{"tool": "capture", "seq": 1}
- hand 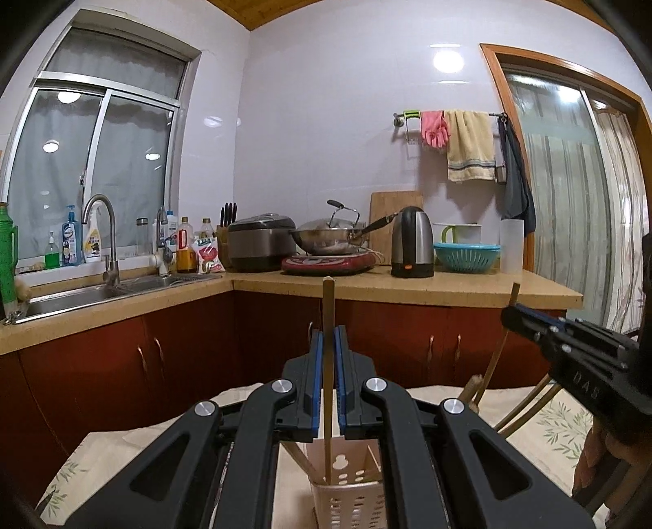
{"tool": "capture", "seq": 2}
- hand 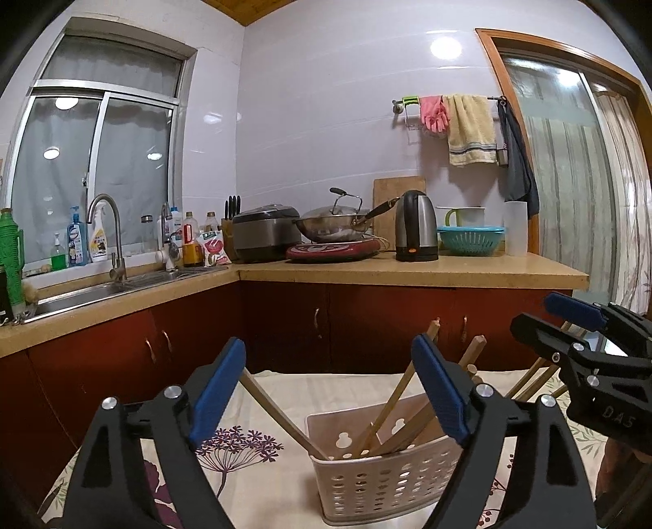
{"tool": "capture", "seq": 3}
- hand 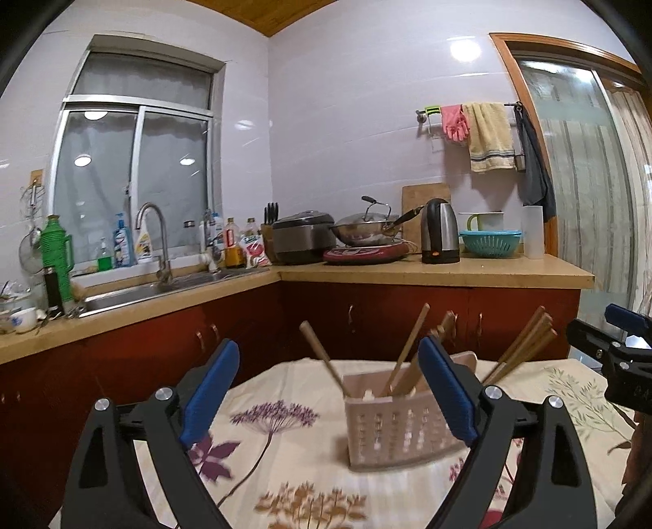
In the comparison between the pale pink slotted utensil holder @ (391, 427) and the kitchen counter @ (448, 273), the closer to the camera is the pale pink slotted utensil holder.
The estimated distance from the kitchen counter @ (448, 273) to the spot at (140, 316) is 867 mm.
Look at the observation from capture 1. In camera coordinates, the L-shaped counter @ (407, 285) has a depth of 669 mm.
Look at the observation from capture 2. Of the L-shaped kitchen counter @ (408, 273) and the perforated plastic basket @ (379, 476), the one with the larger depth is the L-shaped kitchen counter.
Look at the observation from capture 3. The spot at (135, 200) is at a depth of 1005 mm.
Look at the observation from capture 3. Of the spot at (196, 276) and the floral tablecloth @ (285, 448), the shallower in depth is the floral tablecloth @ (285, 448).
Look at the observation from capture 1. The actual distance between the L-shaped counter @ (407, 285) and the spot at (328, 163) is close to 882 mm.
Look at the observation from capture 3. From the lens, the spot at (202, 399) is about 75 mm away.
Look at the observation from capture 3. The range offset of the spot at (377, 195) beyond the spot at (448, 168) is 247 mm.
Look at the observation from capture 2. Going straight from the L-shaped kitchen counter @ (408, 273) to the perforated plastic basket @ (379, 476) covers 518 mm.
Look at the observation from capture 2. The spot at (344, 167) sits 1215 mm from the camera.
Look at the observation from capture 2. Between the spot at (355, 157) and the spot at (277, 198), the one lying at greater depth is the spot at (277, 198).
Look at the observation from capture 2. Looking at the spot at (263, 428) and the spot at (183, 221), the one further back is the spot at (183, 221).
